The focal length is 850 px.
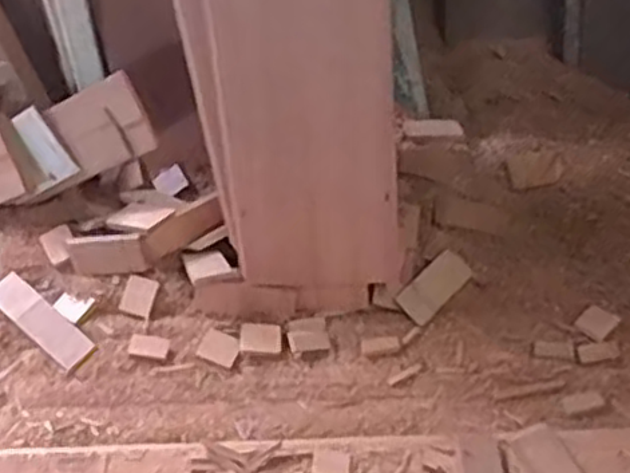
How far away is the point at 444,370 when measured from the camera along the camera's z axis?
1.03 metres

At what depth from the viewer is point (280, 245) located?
40.46 inches

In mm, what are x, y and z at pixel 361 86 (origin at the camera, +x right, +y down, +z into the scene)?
(50, -159, 910)

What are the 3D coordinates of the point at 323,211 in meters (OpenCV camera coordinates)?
(0.009, -0.030, 1.003)

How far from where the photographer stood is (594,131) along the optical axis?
1.25 m

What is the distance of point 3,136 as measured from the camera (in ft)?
3.49

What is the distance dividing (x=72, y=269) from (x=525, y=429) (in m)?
0.60

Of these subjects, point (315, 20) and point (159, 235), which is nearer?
point (315, 20)

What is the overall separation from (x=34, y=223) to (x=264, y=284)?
337mm

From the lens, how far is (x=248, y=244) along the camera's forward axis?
40.45 inches

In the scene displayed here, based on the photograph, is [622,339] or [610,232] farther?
[610,232]

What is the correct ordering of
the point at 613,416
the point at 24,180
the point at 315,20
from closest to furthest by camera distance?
the point at 315,20 < the point at 613,416 < the point at 24,180

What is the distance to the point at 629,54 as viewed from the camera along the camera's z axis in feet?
4.29

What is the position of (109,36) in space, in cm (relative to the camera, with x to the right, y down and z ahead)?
(-28.6, -27.6, 118.9)

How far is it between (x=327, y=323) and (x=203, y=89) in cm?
32.1

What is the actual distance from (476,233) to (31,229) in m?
0.60

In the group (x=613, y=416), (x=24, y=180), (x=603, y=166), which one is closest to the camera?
(x=613, y=416)

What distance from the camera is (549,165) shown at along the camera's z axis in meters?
1.22

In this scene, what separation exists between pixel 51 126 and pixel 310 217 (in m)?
0.36

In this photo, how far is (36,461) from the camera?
0.91 meters

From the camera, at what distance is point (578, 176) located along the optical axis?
47.94 inches

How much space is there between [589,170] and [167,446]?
71.1 cm

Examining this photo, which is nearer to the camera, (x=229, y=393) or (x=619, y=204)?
(x=229, y=393)
